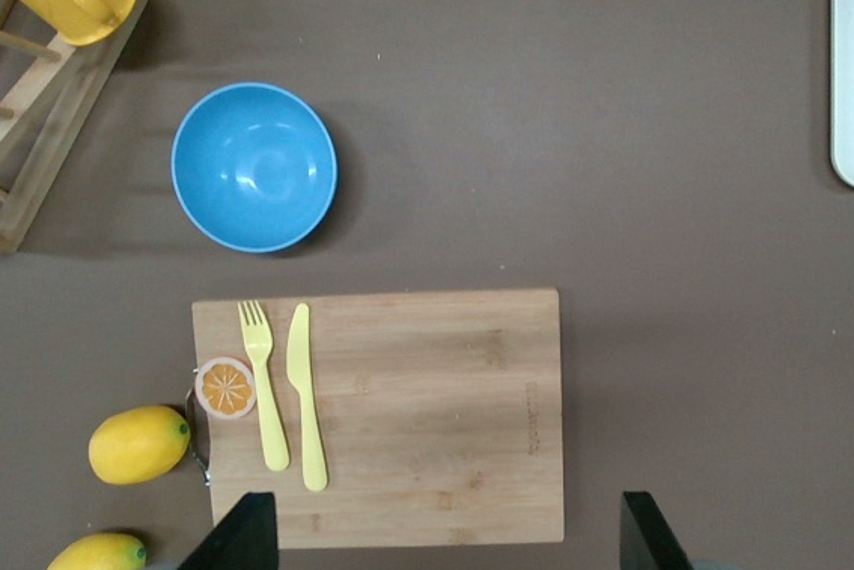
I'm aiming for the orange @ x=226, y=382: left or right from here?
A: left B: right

A

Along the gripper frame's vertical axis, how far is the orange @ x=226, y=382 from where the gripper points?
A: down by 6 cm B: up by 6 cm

A

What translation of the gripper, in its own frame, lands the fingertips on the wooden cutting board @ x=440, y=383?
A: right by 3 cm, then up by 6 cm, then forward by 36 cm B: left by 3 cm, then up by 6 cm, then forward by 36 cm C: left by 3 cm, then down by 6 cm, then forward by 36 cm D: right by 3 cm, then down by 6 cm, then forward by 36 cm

C

